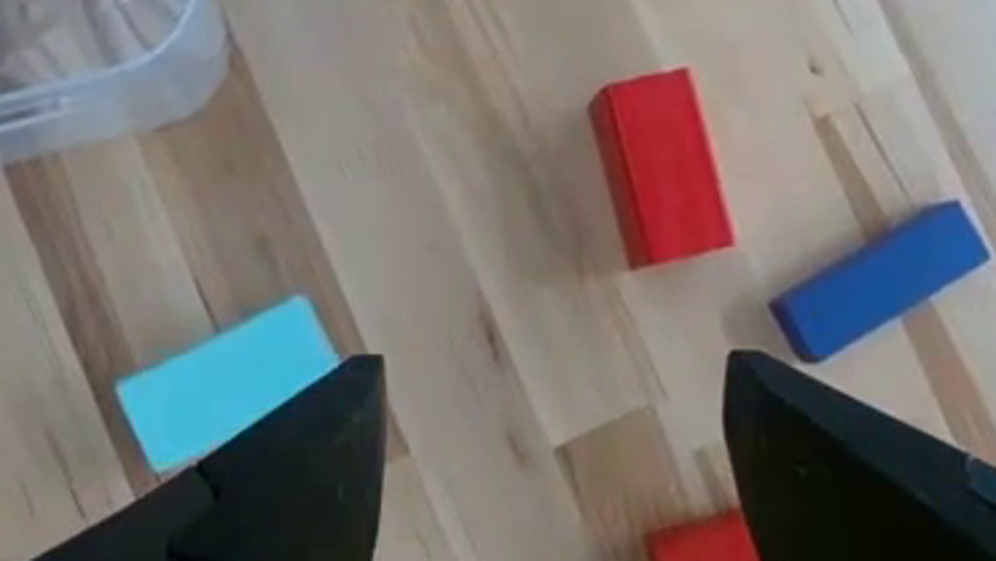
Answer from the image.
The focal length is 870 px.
Query: If the gripper's fingertips can go 0.077 metres, is the red block located at <648, 124> close enough to reach in a straight line?
Result: no
Query: Does the distance from the fingertips to the teal block located at <213, 387>, in a straight line, come to more than 0.1 metres?
Result: yes
